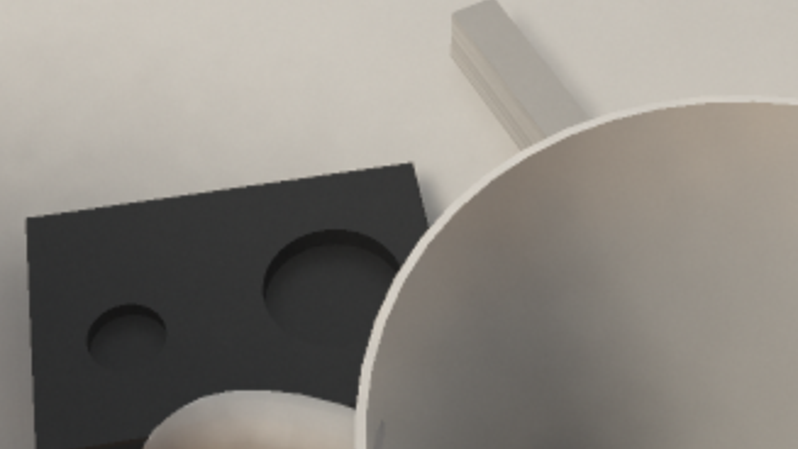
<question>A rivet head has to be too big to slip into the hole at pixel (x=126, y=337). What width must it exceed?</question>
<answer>1.5 centimetres</answer>
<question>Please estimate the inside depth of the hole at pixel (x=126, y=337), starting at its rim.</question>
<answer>0.4 centimetres</answer>
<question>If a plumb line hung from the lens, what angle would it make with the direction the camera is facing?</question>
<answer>37 deg</answer>
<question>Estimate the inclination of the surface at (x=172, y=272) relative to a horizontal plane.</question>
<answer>0 deg</answer>
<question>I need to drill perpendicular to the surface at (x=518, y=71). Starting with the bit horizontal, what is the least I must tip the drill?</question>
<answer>89 deg</answer>
